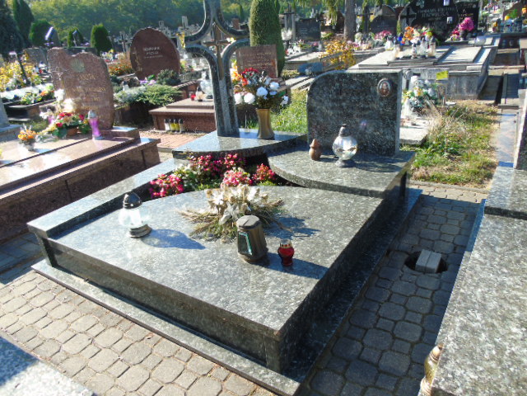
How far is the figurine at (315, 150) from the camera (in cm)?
320.9
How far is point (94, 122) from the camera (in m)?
4.258
